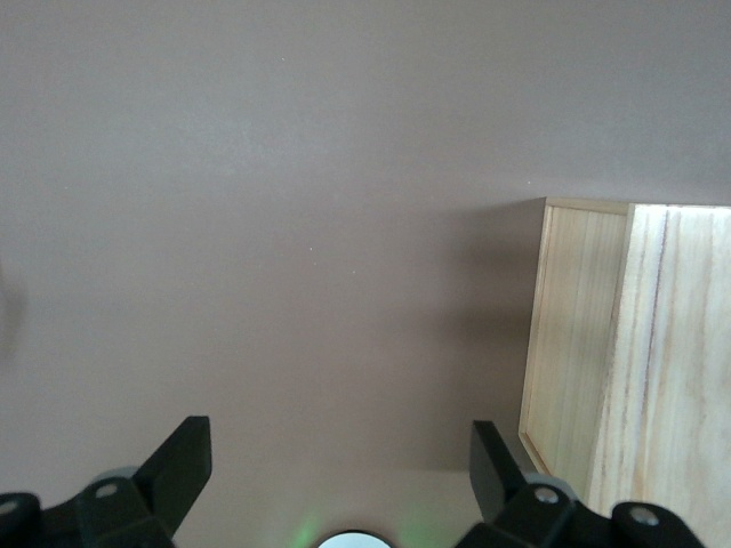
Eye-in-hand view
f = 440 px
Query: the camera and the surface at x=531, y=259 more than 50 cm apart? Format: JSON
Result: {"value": true}
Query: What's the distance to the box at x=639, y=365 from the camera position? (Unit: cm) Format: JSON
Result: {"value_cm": 40.0}
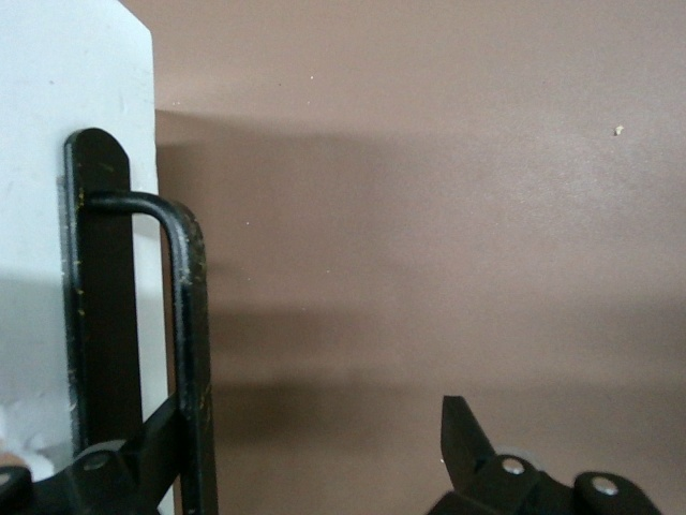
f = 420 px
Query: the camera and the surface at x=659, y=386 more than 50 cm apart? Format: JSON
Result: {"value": false}
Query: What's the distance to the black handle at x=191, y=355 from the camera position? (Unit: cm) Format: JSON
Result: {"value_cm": 12.8}
